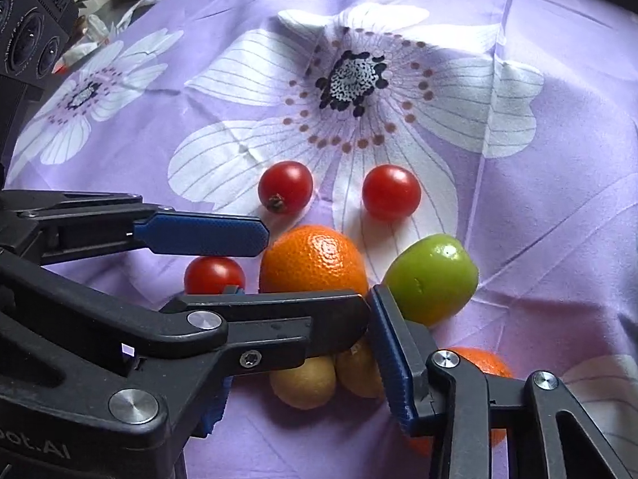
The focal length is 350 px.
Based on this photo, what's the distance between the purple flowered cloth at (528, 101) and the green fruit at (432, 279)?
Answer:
approximately 12.2 cm
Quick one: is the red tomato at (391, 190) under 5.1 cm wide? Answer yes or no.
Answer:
yes
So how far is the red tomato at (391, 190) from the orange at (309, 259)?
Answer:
approximately 6.1 cm
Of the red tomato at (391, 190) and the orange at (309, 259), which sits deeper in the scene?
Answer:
the red tomato
